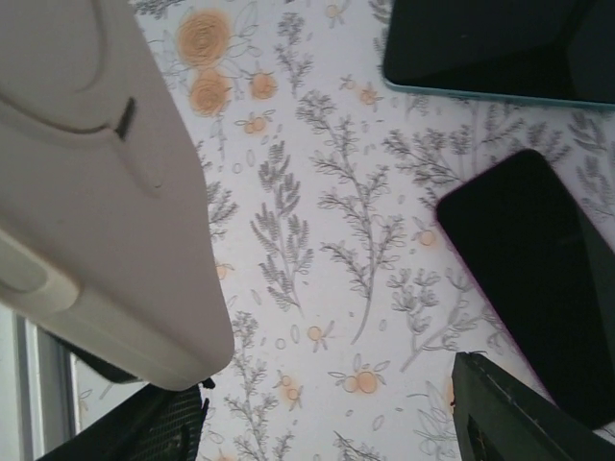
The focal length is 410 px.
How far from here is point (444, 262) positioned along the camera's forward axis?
239 millimetres

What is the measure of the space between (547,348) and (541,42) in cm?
17.2

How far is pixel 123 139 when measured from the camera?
7.6cm

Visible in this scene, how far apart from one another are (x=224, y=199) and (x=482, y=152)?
16.4 centimetres

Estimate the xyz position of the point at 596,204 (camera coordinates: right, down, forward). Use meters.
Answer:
(0.162, -0.015, 0.223)

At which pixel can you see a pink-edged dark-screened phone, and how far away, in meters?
(559, 279), 0.218 meters

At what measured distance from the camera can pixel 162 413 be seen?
76 mm

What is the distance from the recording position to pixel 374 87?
0.845 ft

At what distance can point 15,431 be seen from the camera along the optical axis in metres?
0.292

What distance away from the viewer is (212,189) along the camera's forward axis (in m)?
0.277

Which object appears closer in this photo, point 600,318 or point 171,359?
point 171,359

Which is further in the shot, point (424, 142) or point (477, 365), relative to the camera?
point (424, 142)

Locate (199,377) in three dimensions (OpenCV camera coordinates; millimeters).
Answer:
(-21, 29, 83)

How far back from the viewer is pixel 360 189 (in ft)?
0.834

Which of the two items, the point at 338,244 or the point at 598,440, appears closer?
the point at 598,440

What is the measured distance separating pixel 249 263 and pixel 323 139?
0.092 metres

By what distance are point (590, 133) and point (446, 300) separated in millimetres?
126

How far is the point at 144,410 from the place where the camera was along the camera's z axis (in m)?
0.070
